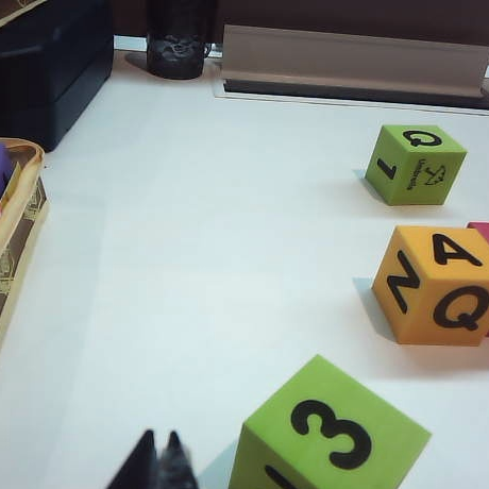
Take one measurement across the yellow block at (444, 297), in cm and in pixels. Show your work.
Real size ≈ 6.8 cm
Edges: (443, 343), (447, 227)
Size in the image = √((447 − 443)² + (343 − 227)²) = 116 px
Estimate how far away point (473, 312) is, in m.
0.269
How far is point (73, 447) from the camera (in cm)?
21.7
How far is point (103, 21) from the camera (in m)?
0.544
